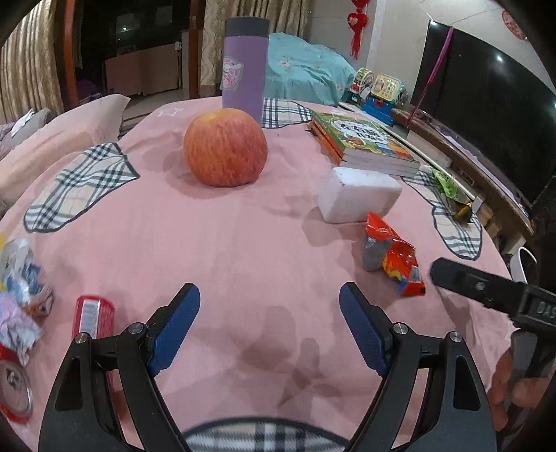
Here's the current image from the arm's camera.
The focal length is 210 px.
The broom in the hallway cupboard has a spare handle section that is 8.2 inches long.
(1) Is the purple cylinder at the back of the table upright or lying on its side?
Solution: Upright
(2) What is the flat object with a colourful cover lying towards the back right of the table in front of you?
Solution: It looks like a book with a green and orange cover.
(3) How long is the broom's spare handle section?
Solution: The broom's spare handle section is 8.2 inches long.
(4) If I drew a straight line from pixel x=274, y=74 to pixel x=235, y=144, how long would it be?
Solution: 143.6 centimeters
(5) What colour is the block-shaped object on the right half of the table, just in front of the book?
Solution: The block-shaped object is white.
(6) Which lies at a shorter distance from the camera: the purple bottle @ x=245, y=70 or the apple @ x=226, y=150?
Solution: the apple
